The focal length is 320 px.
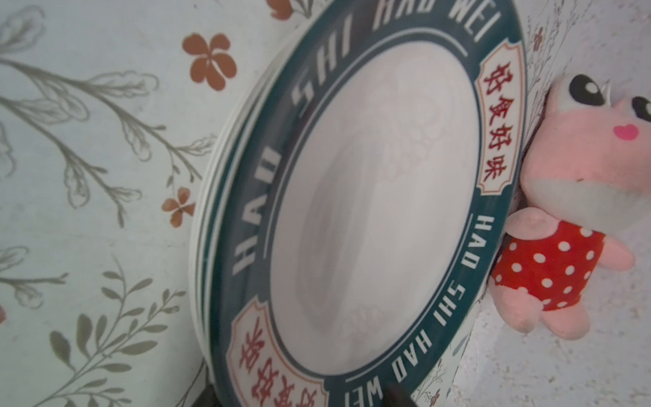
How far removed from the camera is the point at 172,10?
91mm

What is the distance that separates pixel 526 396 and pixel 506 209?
10.50 inches

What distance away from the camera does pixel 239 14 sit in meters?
0.10

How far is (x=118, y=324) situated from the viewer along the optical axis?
0.10 m

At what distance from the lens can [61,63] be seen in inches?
3.05

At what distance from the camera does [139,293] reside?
0.10 m

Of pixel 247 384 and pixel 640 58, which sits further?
pixel 640 58

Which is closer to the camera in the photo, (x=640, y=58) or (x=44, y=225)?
(x=44, y=225)

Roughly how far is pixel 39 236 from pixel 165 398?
0.250 feet

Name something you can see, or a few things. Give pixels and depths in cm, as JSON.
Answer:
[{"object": "toy", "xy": [583, 191], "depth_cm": 26.1}]

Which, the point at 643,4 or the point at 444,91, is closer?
the point at 444,91

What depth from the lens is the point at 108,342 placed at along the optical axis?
10.0 centimetres

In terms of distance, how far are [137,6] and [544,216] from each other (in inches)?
12.29

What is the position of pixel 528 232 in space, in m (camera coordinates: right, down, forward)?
(0.174, 0.024, 0.285)

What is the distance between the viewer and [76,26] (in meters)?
0.08

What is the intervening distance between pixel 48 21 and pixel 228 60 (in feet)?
0.15

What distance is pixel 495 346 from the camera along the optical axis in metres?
0.38

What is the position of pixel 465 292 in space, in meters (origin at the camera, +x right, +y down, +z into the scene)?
(0.089, 0.054, 0.207)
